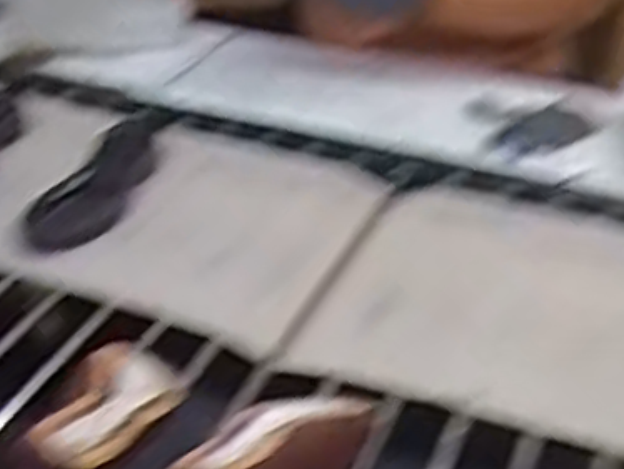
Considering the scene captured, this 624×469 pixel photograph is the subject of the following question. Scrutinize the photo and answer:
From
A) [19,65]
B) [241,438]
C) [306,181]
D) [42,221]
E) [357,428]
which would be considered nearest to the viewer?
[241,438]

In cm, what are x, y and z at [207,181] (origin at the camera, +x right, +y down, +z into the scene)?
(-12.3, -6.3, 120.6)

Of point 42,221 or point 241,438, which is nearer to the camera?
point 241,438

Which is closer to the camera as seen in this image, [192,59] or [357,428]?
[357,428]

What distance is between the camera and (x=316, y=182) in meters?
1.239

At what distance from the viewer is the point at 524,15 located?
4.745 ft

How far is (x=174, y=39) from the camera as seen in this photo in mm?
1476

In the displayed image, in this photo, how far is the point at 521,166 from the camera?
1.239m

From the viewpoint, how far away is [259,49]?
4.747 ft

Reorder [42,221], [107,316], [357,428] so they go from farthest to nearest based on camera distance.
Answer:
[42,221] → [107,316] → [357,428]

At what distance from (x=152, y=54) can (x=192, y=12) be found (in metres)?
0.087

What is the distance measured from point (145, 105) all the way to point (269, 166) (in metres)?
0.219

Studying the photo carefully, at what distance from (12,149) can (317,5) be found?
471 millimetres

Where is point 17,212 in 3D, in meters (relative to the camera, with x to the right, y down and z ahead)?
(-0.324, -0.025, 1.099)

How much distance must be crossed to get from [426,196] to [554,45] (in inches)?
18.43

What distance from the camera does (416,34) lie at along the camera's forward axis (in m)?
1.466

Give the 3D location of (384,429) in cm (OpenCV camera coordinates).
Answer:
(6.1, 16.7, 88.2)

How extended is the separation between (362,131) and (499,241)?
0.273m

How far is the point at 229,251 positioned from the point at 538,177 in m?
0.376

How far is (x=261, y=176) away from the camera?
1236mm

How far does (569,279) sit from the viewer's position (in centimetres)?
108.2

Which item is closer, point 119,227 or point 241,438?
point 241,438

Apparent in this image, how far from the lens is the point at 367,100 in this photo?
1381 millimetres
